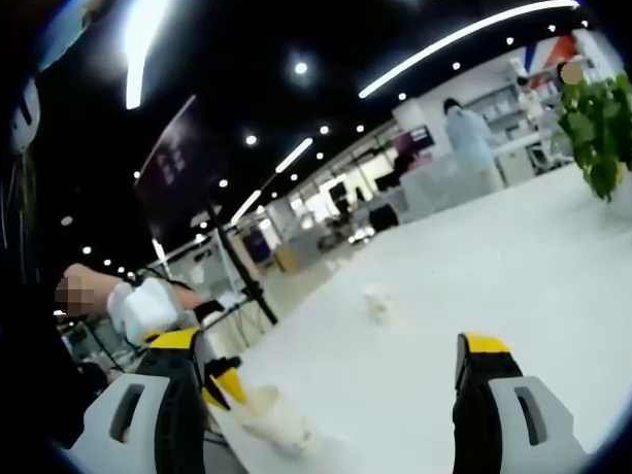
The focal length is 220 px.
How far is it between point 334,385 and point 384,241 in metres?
0.840

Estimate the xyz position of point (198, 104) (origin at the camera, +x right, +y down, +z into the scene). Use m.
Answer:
(-0.407, -0.450, 0.567)

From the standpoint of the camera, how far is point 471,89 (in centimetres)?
283.0

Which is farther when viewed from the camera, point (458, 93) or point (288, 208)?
point (288, 208)

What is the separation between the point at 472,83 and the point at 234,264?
202.29 inches

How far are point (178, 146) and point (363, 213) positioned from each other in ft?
15.445

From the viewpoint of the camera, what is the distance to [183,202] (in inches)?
27.62

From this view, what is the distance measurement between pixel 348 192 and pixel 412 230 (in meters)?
4.346

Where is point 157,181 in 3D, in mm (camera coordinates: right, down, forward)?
(-664, -229, 715)

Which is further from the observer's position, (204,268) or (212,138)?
(204,268)

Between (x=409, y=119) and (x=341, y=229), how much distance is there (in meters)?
3.172

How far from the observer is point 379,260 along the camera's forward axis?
0.834 meters

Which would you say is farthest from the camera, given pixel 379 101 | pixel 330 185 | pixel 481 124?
pixel 330 185

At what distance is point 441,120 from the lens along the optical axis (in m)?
3.648

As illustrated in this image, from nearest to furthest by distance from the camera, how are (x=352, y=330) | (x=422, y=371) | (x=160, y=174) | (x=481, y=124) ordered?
(x=422, y=371) → (x=352, y=330) → (x=160, y=174) → (x=481, y=124)

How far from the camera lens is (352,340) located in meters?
0.425

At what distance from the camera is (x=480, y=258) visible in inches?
16.23

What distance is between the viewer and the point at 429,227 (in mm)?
871

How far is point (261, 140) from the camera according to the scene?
12.165ft

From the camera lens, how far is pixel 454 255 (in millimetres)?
515

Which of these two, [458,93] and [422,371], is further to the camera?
[458,93]

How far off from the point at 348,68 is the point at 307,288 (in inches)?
153.72

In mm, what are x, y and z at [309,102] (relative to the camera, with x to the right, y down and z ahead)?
(-134, -2309, 3253)
